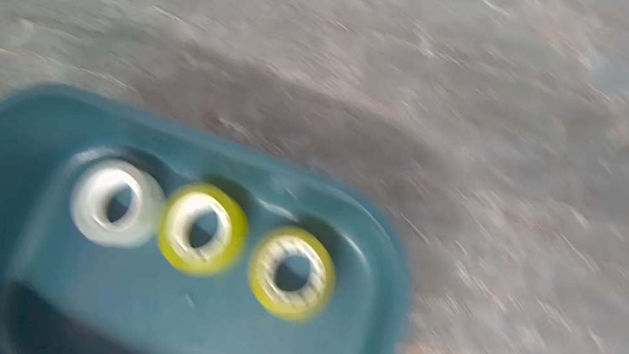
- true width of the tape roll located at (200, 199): 5 cm
